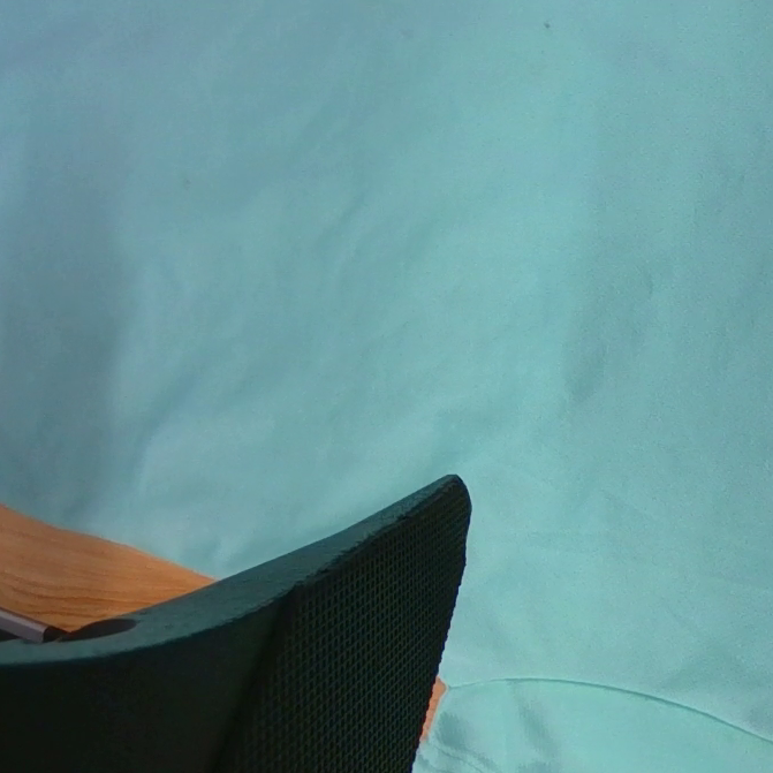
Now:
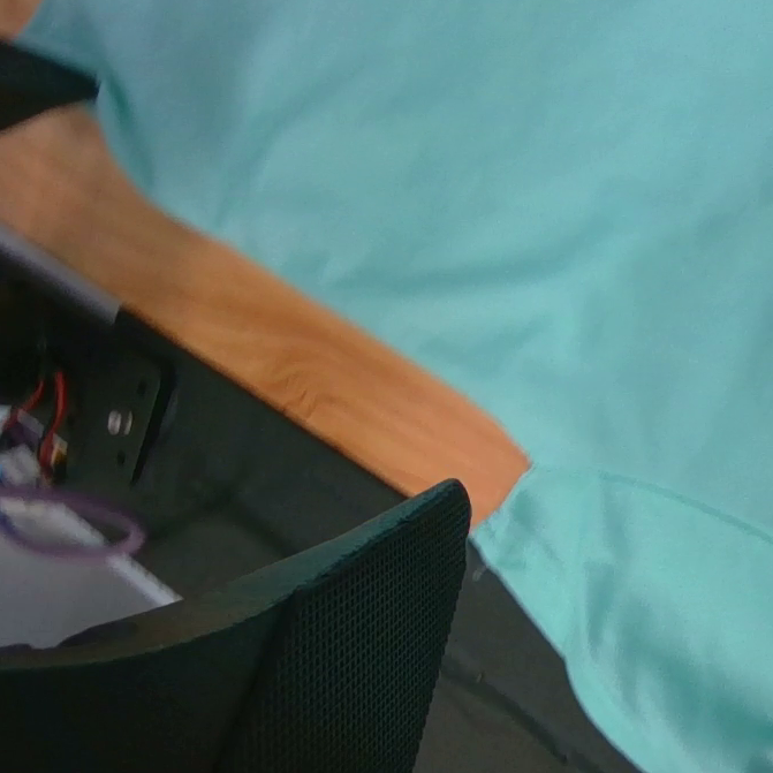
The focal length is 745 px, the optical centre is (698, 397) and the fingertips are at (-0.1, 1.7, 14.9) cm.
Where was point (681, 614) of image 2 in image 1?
out of view
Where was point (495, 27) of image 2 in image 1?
[311, 301]
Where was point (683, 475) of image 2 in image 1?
[579, 662]
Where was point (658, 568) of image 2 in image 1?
[584, 754]
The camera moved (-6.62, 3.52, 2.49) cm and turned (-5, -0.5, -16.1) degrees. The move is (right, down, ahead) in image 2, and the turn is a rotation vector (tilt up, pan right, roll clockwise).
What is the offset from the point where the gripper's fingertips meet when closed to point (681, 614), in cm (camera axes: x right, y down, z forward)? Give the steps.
Same point in image 1: out of view, so can't triangulate
Estimated depth ≈ 29.7 cm
Right of the camera = (x - centre x) × depth / focal length = (681 - 698) × 29.7 / 745 = -0.7 cm
Down from the camera = (y - centre y) × depth / focal length = (614 - 397) × 29.7 / 745 = 8.7 cm
From the fingertips = (right, down, depth) - fingertips = (-0.7, 8.7, 29.7) - (-0.1, 1.7, 14.9) = (-0.6, 7.0, 14.8) cm
Between the fingers? no
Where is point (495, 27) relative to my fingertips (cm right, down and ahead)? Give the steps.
Same point in image 1: (311, 301)
Lens distortion: small
Without the rotation = (311, 301) rotated by (5, 0.5, 16.1) degrees = (363, 130)
Disparity in x = 363 - 495 = -132 px
Pixels from centre = 363 - 698 = -335 px
Depth = (focal length × move right - pixels from centre × move ahead) / disparity = (745 × (-6.62) - (-335) × 2.49) / (-132) = (-4931.9 - (-834.15)) / (-132) = -4097.75 / (-132) = 31.0 cm
Right of the camera ≈ -8.5 cm
Down from the camera ≈ -15.5 cm
From the fingertips = (right, down, depth) - fingertips = (-8.5, -15.5, 31.0) - (-0.1, 1.7, 14.9) = (-8.4, -17.2, 16.1) cm
Between the fingers? no
